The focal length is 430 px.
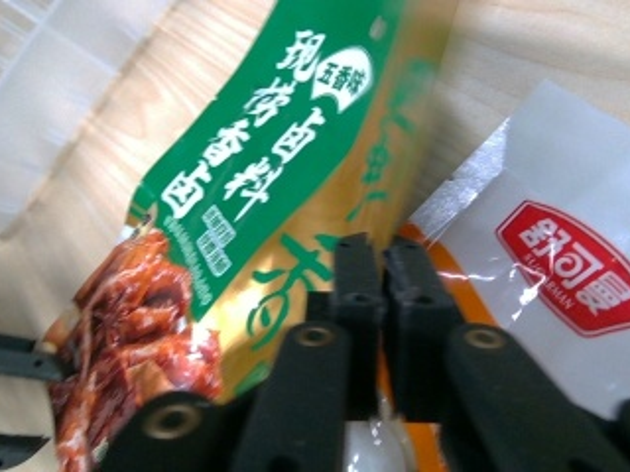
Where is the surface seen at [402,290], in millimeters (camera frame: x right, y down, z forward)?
(16, 10, 78)

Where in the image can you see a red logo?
(595, 266)

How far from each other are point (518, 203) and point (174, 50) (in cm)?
21.0

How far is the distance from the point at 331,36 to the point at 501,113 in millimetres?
75

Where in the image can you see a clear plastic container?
(4, 89)

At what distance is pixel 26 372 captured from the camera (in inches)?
7.52

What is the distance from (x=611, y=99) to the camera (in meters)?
0.135

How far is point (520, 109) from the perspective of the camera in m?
0.130

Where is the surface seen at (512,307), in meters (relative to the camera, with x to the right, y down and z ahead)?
(0.053, 0.019, 0.113)

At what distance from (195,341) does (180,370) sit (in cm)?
1.1

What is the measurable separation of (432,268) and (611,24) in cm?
12.3

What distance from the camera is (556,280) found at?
0.356ft

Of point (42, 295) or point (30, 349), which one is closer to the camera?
point (30, 349)

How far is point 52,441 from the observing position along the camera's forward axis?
0.209 m

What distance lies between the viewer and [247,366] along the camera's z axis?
11.8 centimetres

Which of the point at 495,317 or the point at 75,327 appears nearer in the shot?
the point at 495,317

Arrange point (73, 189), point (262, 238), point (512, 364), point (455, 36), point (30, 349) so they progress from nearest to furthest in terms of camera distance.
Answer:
1. point (512, 364)
2. point (262, 238)
3. point (455, 36)
4. point (30, 349)
5. point (73, 189)

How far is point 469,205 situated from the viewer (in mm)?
126

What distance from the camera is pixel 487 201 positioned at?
12.4cm
